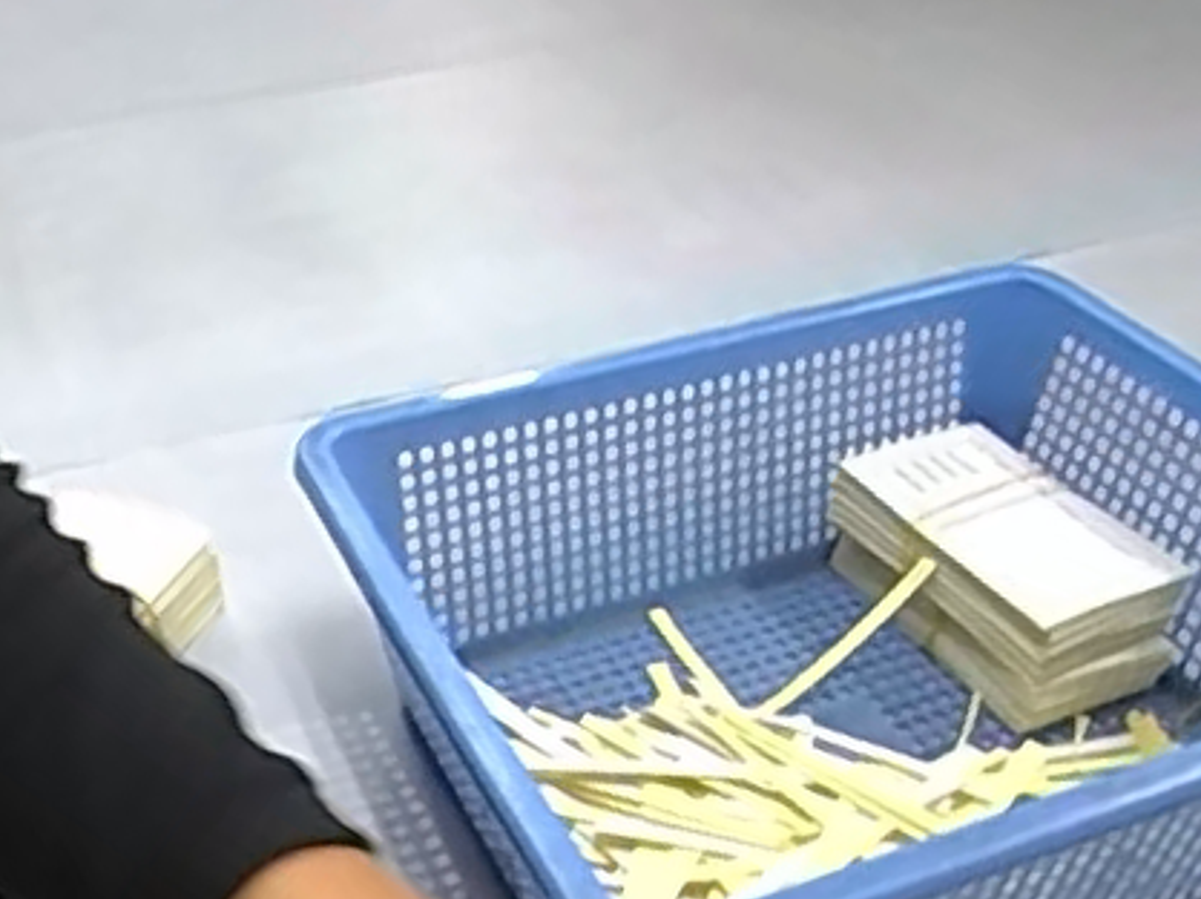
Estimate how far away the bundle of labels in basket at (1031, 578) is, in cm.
56.5
